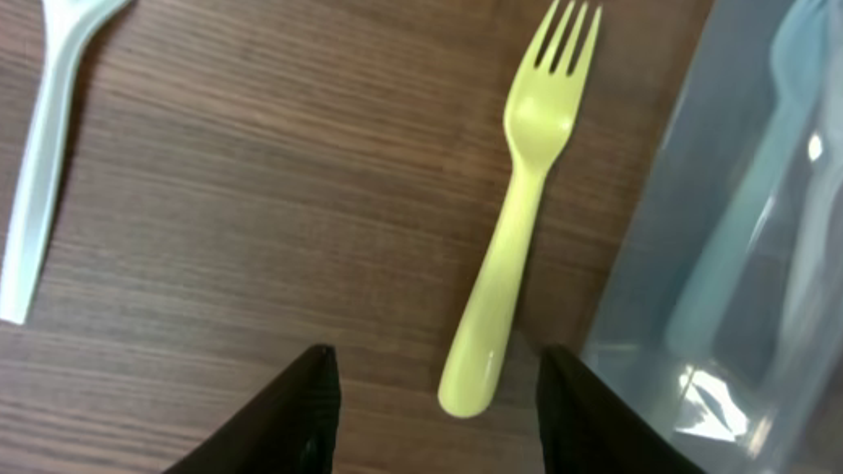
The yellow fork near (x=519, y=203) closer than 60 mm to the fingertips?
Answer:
no
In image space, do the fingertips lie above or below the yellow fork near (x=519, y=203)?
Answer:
below
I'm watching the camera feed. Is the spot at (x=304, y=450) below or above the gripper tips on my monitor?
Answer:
below
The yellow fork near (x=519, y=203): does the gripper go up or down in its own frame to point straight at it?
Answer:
down
